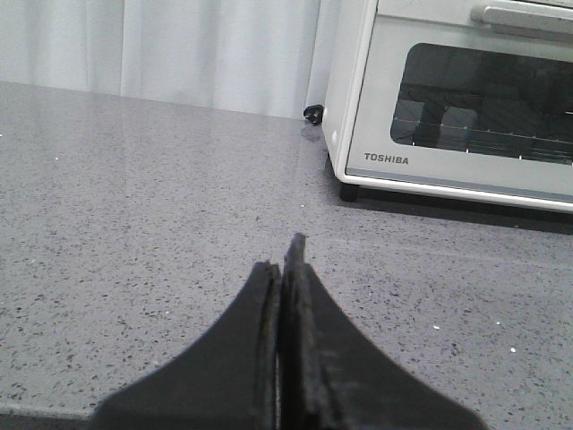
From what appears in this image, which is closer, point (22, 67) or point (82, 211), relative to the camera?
point (82, 211)

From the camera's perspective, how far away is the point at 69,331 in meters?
0.228

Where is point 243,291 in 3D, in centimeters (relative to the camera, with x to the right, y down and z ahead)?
(-1.0, 2.3, 10.4)

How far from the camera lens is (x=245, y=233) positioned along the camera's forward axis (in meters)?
0.352

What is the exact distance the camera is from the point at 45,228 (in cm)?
32.0

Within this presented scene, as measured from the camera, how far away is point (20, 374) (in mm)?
199

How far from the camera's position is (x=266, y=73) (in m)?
0.757

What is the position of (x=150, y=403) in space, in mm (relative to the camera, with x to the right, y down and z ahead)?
(-17, 26, 56)

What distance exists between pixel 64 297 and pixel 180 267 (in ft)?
0.233

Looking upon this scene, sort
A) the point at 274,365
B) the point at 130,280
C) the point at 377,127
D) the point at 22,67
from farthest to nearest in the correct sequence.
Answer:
the point at 22,67, the point at 377,127, the point at 130,280, the point at 274,365

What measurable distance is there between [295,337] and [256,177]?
1.277 ft

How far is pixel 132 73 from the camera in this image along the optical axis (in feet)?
2.454

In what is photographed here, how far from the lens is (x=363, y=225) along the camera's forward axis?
39.4cm

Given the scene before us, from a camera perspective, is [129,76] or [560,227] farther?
[129,76]

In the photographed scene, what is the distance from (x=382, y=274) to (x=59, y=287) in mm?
211

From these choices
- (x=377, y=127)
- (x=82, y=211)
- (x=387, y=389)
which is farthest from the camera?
(x=377, y=127)

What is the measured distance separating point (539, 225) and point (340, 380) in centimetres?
45.3

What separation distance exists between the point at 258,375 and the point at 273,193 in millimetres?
376

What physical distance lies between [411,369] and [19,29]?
0.781 meters

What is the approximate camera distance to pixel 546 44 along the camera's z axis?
36.3 centimetres

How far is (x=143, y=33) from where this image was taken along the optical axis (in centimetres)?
72.4

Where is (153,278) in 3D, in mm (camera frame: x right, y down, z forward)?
(-85, 53, 279)
